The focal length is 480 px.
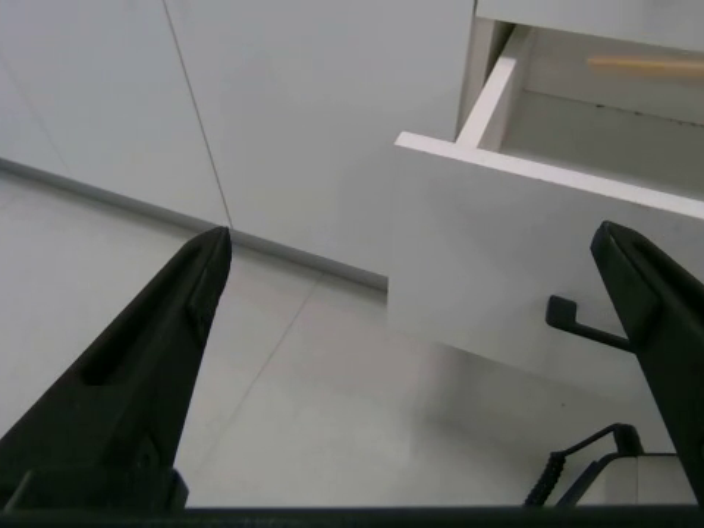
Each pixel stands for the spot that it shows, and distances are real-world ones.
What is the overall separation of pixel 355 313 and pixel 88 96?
55.5 centimetres

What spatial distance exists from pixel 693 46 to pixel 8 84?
996mm

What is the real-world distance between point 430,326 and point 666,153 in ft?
1.346

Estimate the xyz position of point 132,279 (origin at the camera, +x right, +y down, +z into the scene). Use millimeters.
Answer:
(-410, 30, 925)

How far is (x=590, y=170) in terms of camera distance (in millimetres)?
569

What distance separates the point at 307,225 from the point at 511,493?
499mm

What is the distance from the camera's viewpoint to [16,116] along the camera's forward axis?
90.9cm

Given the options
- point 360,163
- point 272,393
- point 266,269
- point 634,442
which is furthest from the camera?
point 266,269

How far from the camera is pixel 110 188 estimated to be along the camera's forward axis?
93.8 cm

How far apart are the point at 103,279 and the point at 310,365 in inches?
17.47

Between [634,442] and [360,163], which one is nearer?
[634,442]

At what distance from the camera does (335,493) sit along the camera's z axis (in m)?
0.661

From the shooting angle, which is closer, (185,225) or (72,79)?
(72,79)

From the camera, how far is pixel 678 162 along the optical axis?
57.5cm

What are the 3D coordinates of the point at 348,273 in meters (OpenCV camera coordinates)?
(-0.004, 0.019, 0.888)

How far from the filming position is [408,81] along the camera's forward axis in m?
0.538

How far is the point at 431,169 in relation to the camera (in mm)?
323

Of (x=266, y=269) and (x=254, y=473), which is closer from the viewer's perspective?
(x=254, y=473)

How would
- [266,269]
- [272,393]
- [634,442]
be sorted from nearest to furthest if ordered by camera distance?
[634,442]
[272,393]
[266,269]

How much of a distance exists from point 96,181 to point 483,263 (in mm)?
834

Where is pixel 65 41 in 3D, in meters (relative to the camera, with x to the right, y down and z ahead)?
(-0.415, -0.323, 0.727)

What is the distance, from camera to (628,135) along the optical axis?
24.16 inches

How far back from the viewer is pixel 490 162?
1.009ft
